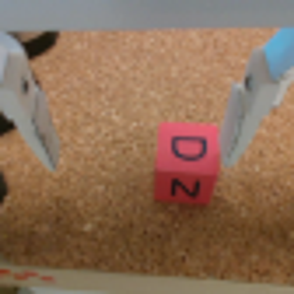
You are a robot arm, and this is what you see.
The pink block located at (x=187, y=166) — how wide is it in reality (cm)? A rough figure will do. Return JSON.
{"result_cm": 3}
